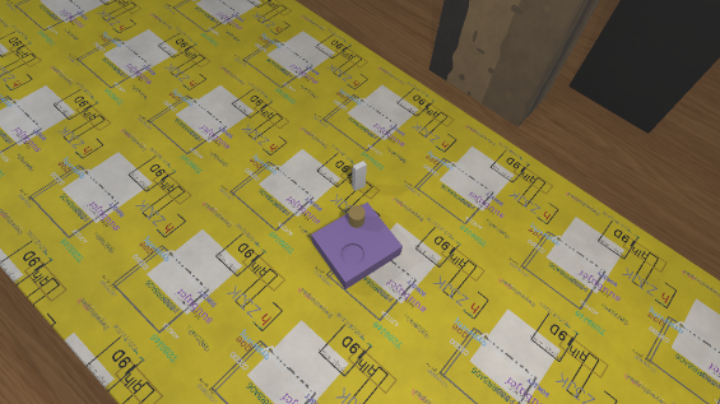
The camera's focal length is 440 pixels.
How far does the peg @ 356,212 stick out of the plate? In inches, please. 0.9
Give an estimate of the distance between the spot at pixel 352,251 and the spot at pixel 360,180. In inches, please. 4.6
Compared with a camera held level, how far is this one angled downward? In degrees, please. 59
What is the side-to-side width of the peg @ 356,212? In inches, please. 0.9
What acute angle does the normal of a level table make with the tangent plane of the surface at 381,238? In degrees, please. 90
